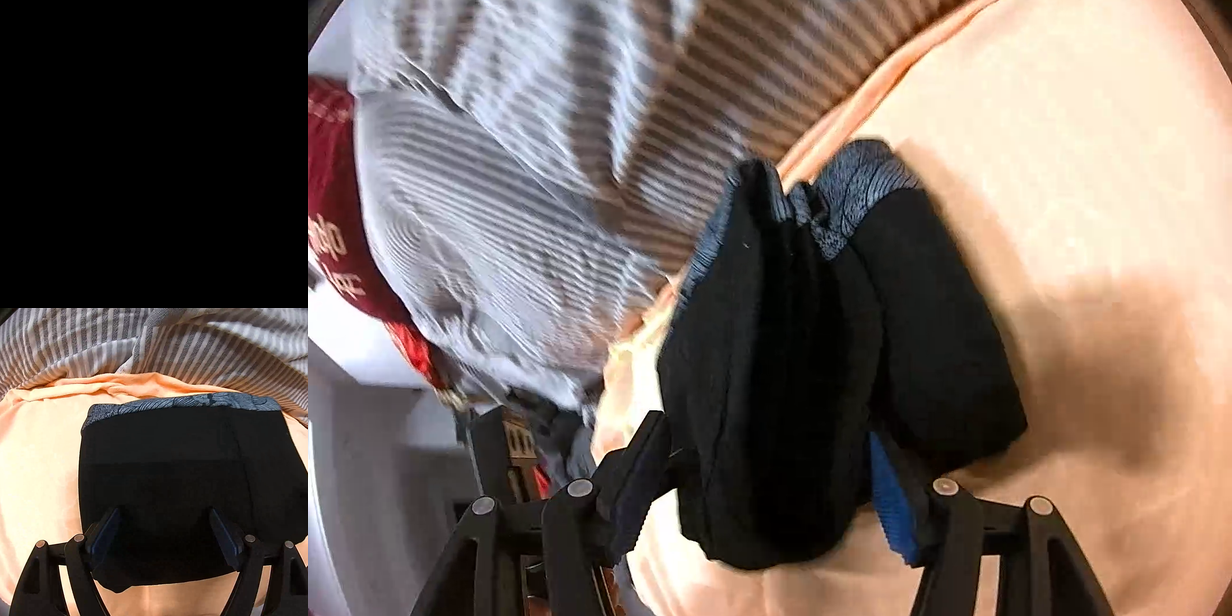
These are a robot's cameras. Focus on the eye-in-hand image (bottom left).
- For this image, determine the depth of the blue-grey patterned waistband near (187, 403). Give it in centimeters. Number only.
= 13
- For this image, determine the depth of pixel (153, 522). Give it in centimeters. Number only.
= 10
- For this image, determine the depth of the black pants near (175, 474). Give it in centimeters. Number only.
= 11
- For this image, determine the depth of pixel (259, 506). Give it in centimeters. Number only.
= 10
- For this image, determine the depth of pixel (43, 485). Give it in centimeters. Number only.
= 15
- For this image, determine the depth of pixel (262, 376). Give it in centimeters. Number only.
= 16
